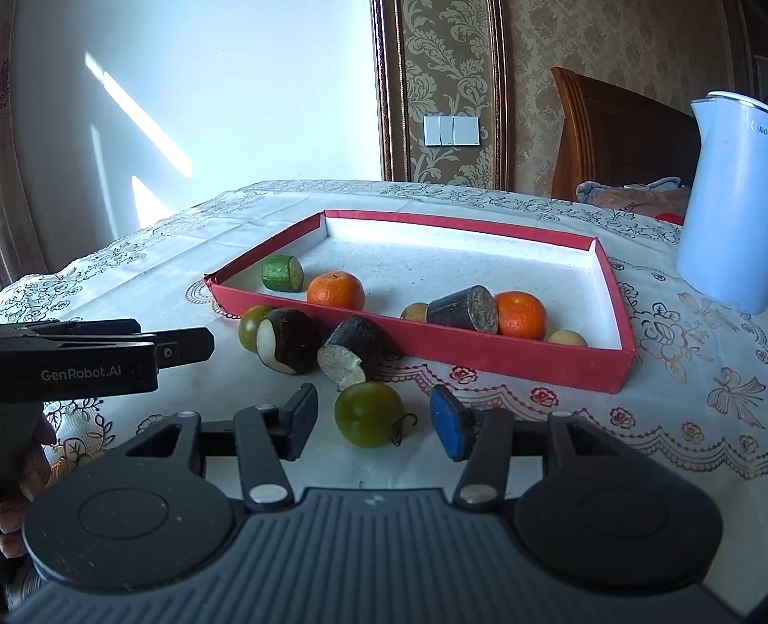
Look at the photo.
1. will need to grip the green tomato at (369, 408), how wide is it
About 3.1 cm
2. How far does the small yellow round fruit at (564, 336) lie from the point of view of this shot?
About 19.8 cm
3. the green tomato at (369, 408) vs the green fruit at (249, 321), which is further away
The green fruit
